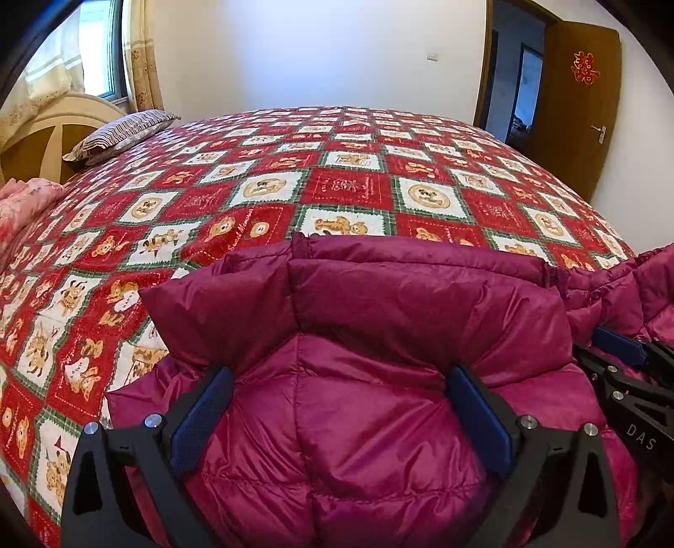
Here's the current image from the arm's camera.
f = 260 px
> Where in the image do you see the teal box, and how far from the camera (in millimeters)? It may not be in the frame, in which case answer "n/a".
n/a
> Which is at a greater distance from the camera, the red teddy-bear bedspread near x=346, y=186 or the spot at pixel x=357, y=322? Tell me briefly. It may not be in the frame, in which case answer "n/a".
Looks like the red teddy-bear bedspread near x=346, y=186.
